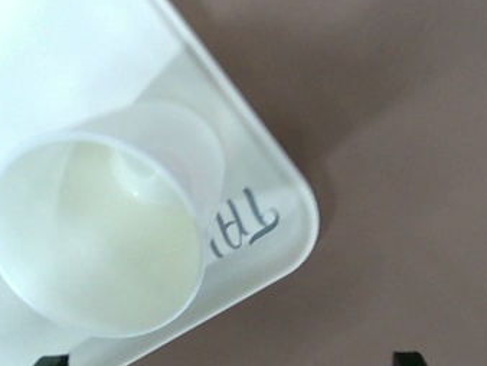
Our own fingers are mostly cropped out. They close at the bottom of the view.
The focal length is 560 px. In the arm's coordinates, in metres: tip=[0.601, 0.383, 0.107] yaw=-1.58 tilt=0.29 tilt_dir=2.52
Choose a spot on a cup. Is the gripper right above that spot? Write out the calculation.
Cup: pixel (123, 176)
Spot straight below the gripper: (280, 214)
Gap right in the picture ≈ -0.074 m
Gap up in the picture ≈ 0.015 m
Picture right, in the arm's axes = (cos(yaw), sin(yaw)) = (cos(-1.58), sin(-1.58)) = (-0.009, -1.000)
Picture up, in the arm's axes = (-sin(yaw), cos(yaw)) = (1.000, -0.009)
Move = gap right × picture right + gap up × picture up = -0.074 × (-0.009, -1.000) + 0.015 × (1.000, -0.009) = (0.016, 0.074) m
New position = tip + move = (0.601, 0.383) + (0.016, 0.074) = (0.617, 0.457) m
Distance to move = √(0.016² + 0.074²) = 0.076 m
Lined up (within 0.02 m)? 0.076 ≥ 0.02, so no
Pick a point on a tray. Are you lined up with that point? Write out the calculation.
Tray: pixel (3, 20)
Spot straight below the gripper: (280, 214)
Gap right in the picture ≈ -0.123 m
Gap up in the picture ≈ 0.087 m
Picture right, in the arm's axes = (cos(yaw), sin(yaw)) = (cos(-1.58), sin(-1.58)) = (-0.009, -1.000)
Picture up, in the arm's axes = (-sin(yaw), cos(yaw)) = (1.000, -0.009)
Move = gap right × picture right + gap up × picture up = -0.123 × (-0.009, -1.000) + 0.087 × (1.000, -0.009) = (0.088, 0.122) m
New position = tip + move = (0.601, 0.383) + (0.088, 0.122) = (0.689, 0.505) m
Distance to move = √(0.088² + 0.122²) = 0.150 m
Lined up (within 0.02 m)? 0.150 ≥ 0.02, so no
